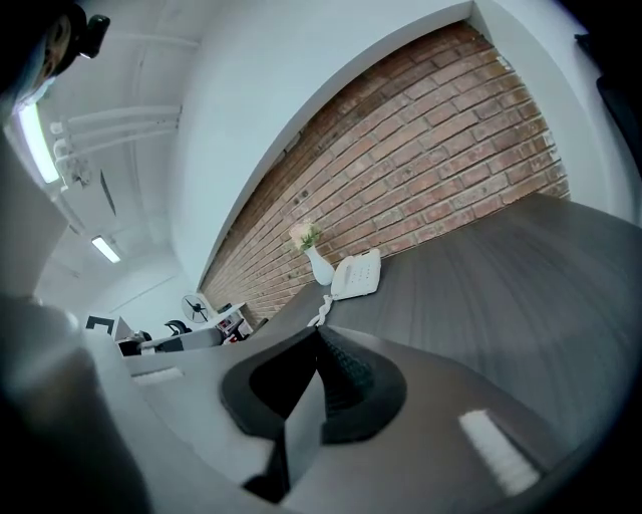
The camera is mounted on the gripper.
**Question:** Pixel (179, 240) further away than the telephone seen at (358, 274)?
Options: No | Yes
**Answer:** Yes

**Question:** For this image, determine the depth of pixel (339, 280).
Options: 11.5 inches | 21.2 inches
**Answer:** 21.2 inches

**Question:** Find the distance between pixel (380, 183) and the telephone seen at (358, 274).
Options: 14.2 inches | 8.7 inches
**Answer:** 14.2 inches

